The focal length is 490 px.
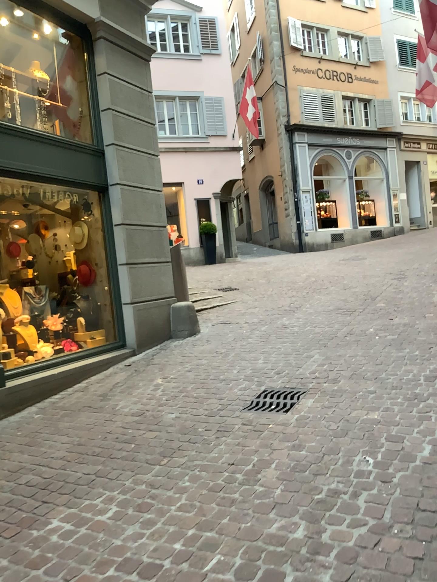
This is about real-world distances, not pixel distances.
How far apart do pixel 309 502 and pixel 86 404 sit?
2467 millimetres

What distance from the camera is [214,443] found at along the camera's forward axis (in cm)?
304

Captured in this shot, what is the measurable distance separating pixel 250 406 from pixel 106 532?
154cm

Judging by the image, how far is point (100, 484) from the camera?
2.72m

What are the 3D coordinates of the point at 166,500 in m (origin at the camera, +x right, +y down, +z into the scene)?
(-0.26, 1.09, 2.45)

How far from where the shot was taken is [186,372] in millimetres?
4727

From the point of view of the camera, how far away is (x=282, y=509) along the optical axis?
2.20 meters

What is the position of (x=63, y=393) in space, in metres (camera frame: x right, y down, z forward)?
(-1.44, 1.02, 4.57)

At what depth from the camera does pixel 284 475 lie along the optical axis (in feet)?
8.23

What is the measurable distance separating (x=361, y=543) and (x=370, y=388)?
1.77m

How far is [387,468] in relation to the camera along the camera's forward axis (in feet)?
7.97

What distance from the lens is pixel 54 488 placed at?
2.74m

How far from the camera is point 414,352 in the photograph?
4.26 meters

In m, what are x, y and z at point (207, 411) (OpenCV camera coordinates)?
(-0.08, 0.95, 3.63)

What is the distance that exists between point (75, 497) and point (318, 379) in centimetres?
212

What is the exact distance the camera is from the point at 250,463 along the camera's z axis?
2.69 meters
